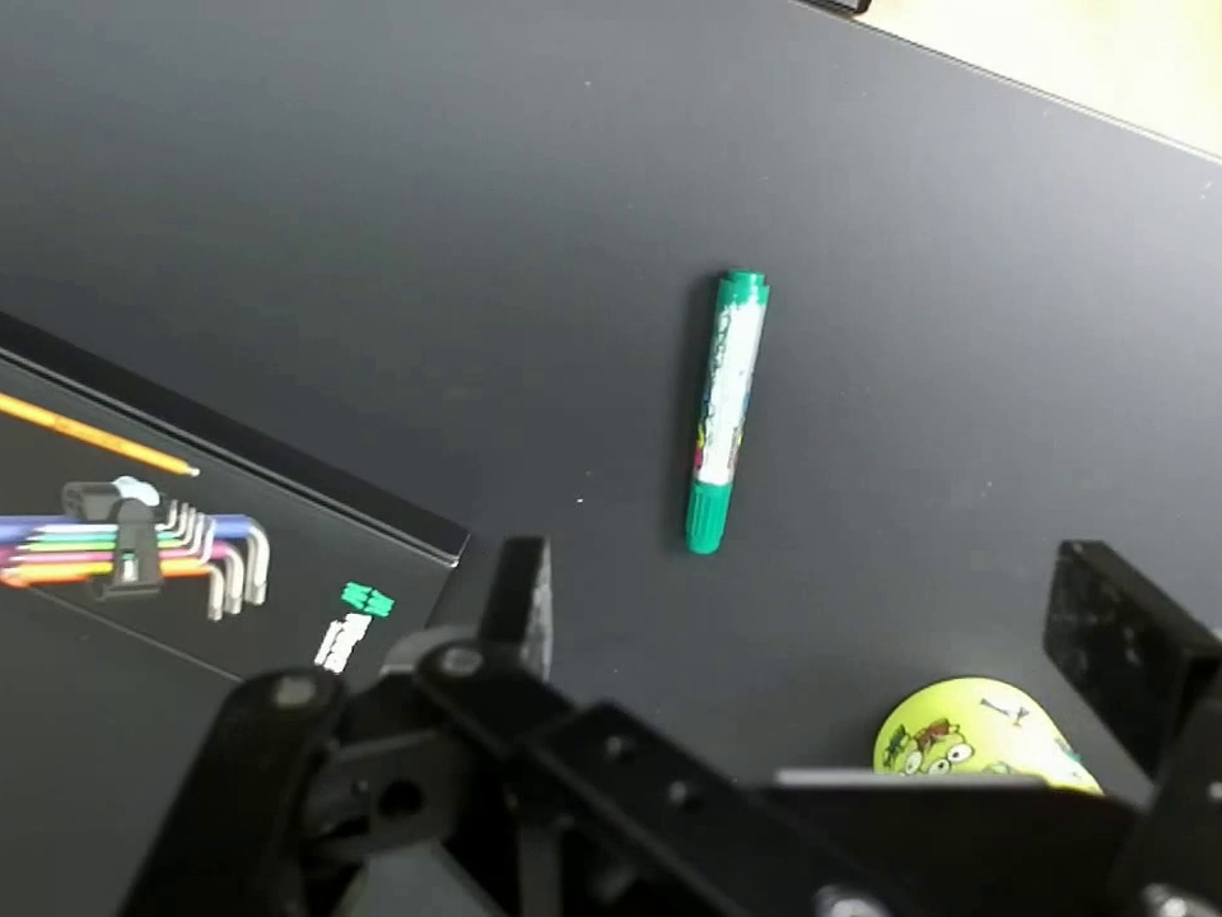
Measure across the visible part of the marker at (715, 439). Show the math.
Real size ~ 11.9 cm
Opposite edges: (694, 551), (747, 271)
Apparent size = sqrt((747 - 694)**2 + (551 - 271)**2) = 285 px
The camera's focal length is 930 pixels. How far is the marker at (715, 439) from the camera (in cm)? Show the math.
Distance = focal length * real size / apparent size = 930 * 11.9 / 285 = 38.8 cm
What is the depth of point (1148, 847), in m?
0.08
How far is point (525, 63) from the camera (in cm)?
35.4
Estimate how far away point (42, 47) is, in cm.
35.6
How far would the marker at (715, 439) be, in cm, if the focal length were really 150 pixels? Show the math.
Distance = focal length * real size / apparent size = 150 * 11.9 / 285 = 6.3 cm
